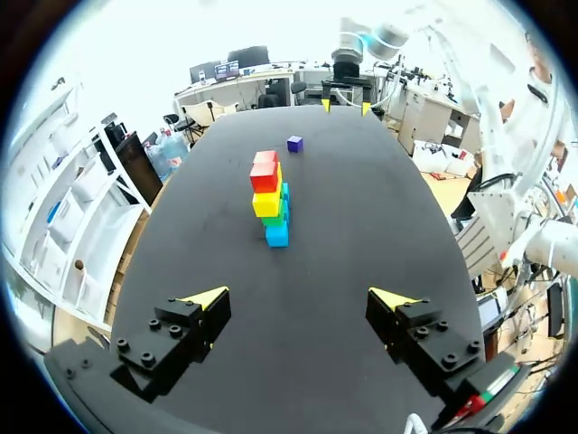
Which of the blue cube @ (275, 234) or the purple cube @ (293, 142) would a ball rolled straight from the camera at constant speed take longer to hit, if aimed at each in turn? the purple cube
When painting this scene from back to front, would the red cube @ (264, 172) be painted before the purple cube @ (293, 142)? no
